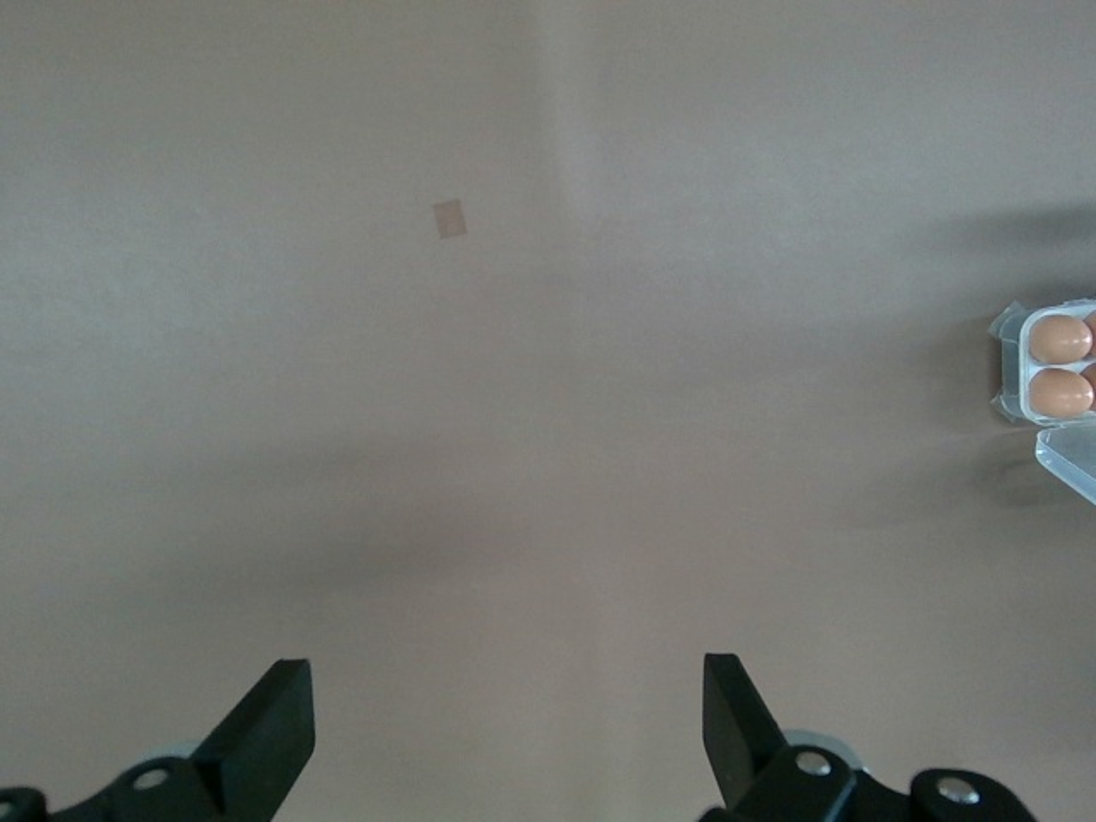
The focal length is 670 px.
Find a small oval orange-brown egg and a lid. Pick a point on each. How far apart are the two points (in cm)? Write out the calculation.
Small oval orange-brown egg: at (1059, 393), depth ≈ 55.2 cm
Lid: at (1064, 449), depth ≈ 55.4 cm
Offset in the image plane ≈ 4.8 cm
Depth offset = 55.4 − 55.2 = 0.2 cm
Total distance = √(offset in the image plane² + depth offset²) = √(4.8² + 0.2²) = 4.8 cm
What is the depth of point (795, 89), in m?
0.542
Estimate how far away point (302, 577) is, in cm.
60.7
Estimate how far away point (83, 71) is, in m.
0.529
